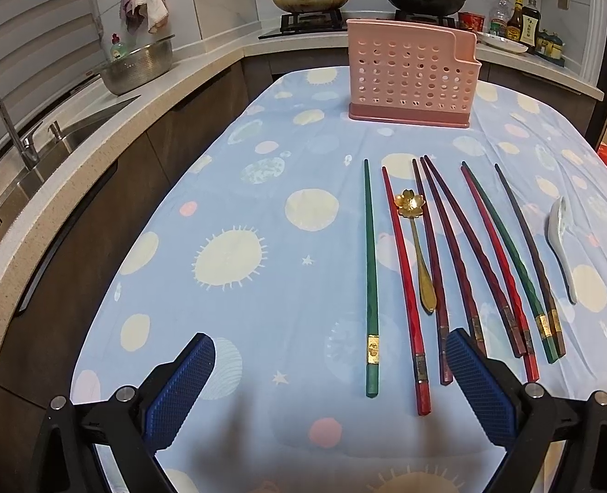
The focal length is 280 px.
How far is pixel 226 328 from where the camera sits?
19.2 cm

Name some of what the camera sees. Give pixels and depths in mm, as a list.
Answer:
- gold flower spoon (415,245): 218 mm
- white ceramic spoon (557,245): 190 mm
- tablecloth (245,254): 235 mm
- pink perforated utensil holder (410,75): 301 mm

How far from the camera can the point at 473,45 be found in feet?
0.91

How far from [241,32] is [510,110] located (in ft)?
3.56

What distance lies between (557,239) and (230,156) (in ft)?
1.26

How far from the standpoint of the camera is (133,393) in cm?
6.7

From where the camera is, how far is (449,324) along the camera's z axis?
6.71 inches

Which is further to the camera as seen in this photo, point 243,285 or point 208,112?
point 208,112

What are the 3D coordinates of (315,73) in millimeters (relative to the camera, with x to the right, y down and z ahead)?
(19, -357, 506)

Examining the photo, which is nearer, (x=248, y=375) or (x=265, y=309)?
(x=248, y=375)

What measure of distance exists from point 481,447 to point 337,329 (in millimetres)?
126

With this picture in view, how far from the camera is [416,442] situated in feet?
0.41

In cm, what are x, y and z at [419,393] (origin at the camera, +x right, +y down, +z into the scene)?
(6.8, 8.9, 14.4)

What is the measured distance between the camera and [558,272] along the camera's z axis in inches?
6.93

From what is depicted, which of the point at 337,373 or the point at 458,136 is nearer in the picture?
the point at 337,373

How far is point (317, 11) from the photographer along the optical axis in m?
0.79

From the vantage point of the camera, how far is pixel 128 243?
454 mm

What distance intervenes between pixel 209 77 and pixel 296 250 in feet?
2.05
